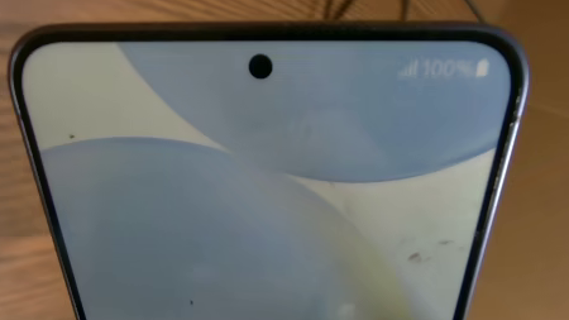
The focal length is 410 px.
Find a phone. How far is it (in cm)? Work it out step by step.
Position in the image: (269, 158)
Edge pixels: (53, 235), (486, 235)
Apparent size = 486 - 53 = 433 px
Real size ≈ 7.3 cm
Depth = focal length * real size / apparent size = 410 * 7.3 / 433 = 6.9 cm
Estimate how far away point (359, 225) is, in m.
0.068
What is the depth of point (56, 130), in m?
0.062
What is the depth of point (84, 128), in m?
0.062
